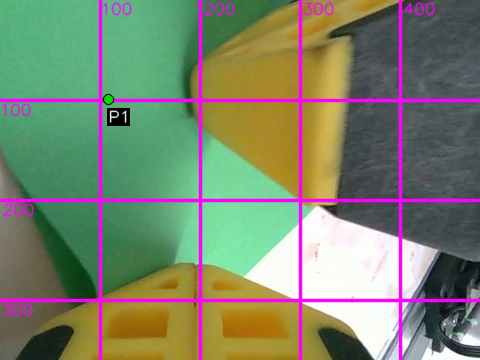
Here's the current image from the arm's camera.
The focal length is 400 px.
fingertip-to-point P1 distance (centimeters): 5
